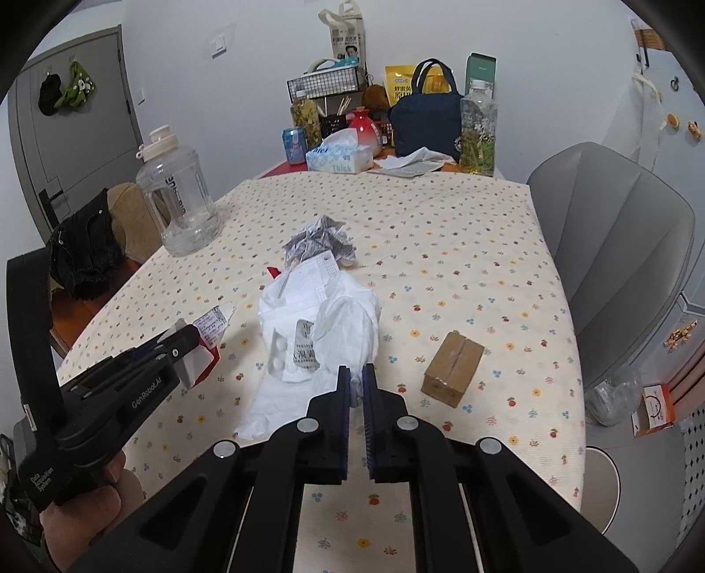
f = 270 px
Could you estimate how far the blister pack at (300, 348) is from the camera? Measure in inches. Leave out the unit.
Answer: 8.0
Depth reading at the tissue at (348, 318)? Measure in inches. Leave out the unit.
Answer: 6.3
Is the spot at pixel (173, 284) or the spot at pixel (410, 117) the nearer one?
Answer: spot at pixel (173, 284)
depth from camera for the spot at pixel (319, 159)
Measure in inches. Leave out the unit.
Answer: 22.3
